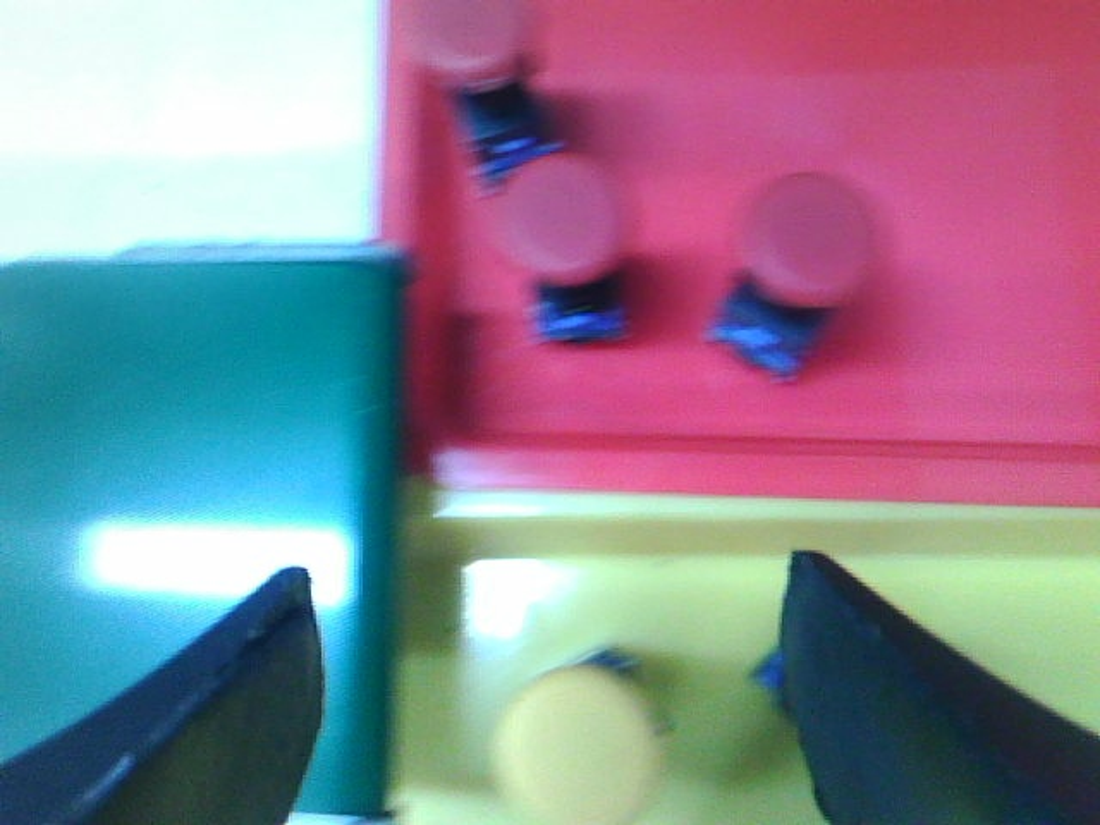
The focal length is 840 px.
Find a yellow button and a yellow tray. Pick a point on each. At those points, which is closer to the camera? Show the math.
Yellow button: at (576, 748), depth: about 20.0 cm
Yellow tray: at (688, 602), depth: about 27.9 cm
Depths: 20.0 < 27.9
Closer: yellow button
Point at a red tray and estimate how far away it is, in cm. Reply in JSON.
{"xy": [963, 140], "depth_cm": 31.1}
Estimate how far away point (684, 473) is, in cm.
25.9
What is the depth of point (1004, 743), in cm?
7.2
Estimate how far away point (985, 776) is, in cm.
6.8
